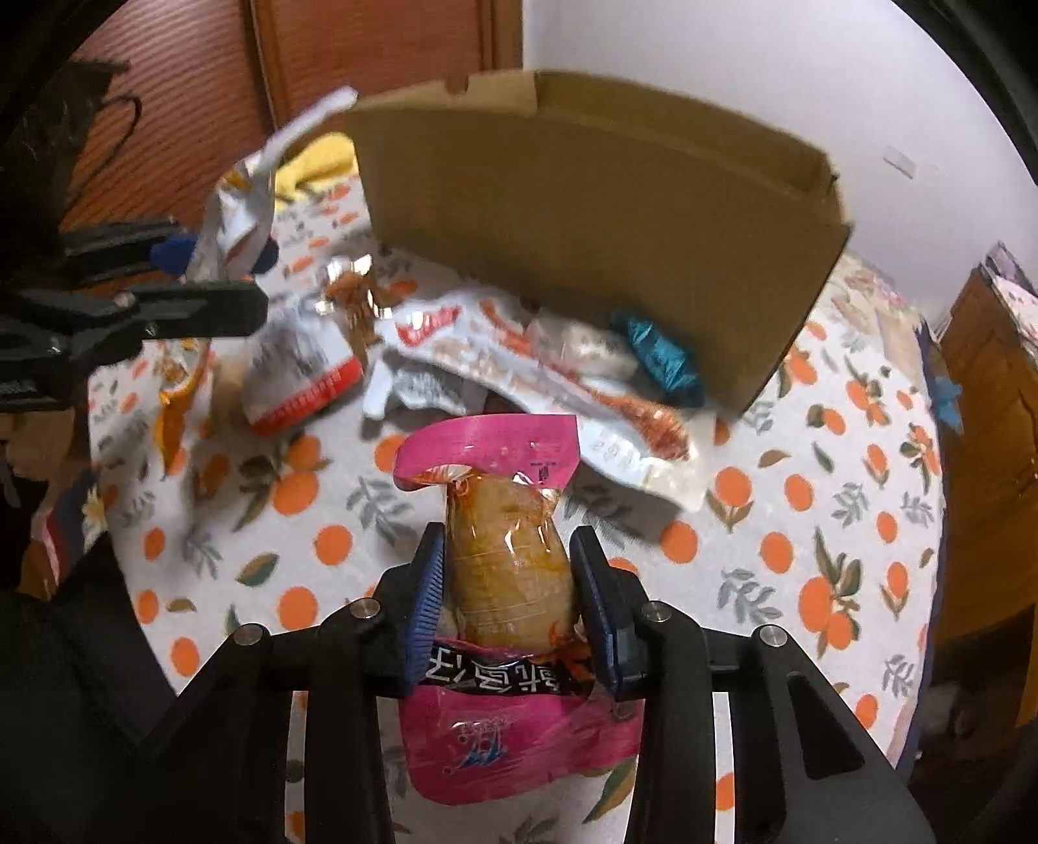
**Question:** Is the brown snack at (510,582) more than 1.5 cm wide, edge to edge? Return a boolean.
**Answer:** true

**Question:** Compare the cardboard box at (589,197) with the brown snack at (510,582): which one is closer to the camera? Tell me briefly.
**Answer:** Closer: the brown snack

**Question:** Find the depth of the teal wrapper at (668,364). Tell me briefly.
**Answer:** It's 18.1 cm away.

